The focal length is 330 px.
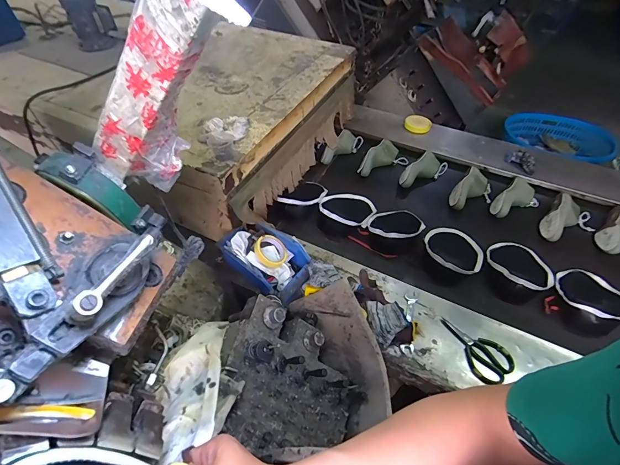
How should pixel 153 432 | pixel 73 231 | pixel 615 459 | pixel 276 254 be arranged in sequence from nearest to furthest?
pixel 615 459
pixel 73 231
pixel 153 432
pixel 276 254

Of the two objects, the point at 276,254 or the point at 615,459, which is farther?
the point at 276,254

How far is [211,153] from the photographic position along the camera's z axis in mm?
856

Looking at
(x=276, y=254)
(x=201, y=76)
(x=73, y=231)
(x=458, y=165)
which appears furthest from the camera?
(x=458, y=165)

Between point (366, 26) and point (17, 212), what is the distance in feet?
5.200

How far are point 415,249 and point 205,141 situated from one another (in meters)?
0.687

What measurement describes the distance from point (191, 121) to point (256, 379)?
73.2 cm

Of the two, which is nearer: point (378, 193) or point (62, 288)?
point (62, 288)

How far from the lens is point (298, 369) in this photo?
0.704 metres

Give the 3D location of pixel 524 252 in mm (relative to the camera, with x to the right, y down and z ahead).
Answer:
(688, 65, 1055)

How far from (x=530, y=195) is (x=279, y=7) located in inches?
53.40

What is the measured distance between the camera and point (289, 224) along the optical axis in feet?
3.590

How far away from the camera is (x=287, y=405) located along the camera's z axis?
678mm

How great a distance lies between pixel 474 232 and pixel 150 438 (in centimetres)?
107.2

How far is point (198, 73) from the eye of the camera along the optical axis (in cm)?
117.0

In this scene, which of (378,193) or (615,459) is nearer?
(615,459)

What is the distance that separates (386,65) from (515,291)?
119.1 centimetres

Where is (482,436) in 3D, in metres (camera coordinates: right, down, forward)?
(0.172, 0.203, 0.328)

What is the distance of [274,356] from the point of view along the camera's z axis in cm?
68.4

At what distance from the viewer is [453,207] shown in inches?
46.34

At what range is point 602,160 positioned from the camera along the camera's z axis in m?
2.012

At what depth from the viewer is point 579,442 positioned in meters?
0.263

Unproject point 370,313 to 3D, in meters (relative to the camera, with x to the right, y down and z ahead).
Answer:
(0.155, 0.208, 0.845)
